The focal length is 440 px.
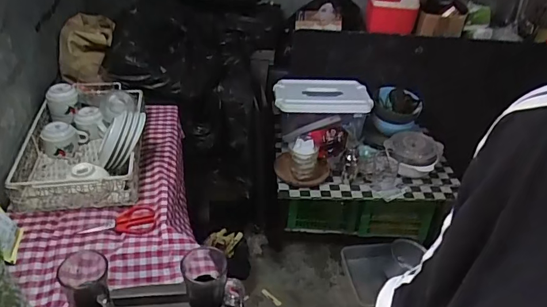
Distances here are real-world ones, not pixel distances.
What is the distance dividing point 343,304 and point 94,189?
3.453ft

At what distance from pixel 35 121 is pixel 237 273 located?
2.724 ft

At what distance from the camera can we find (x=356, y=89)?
183.1cm

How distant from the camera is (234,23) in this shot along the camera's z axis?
176.1 cm

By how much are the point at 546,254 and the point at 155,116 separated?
1.10 m

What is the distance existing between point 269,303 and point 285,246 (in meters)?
0.29

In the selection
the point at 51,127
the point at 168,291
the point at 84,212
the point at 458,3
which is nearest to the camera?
the point at 168,291

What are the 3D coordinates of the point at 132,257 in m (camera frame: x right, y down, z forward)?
(-0.274, 0.201, 0.846)

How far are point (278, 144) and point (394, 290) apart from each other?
55.26 inches

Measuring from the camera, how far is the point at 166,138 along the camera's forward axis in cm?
116.0

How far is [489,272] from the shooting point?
24.0 cm

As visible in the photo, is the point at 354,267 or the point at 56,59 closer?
the point at 56,59

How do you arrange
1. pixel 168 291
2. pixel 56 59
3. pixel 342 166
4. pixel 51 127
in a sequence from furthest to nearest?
pixel 342 166 → pixel 56 59 → pixel 51 127 → pixel 168 291

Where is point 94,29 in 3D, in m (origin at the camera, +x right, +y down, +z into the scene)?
(-0.529, -0.369, 1.272)

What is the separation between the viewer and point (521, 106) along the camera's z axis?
24.4cm

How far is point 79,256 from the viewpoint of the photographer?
2.731ft

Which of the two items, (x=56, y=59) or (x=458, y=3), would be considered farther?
(x=458, y=3)

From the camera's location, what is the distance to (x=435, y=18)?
1.86 meters

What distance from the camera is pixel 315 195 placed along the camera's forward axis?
1.56 m

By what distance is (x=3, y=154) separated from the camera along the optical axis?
0.87 meters

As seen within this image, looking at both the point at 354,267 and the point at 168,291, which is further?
the point at 354,267

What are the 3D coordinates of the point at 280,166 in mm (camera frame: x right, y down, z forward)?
(25, 49, 1647)

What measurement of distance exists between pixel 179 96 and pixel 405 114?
0.96 m
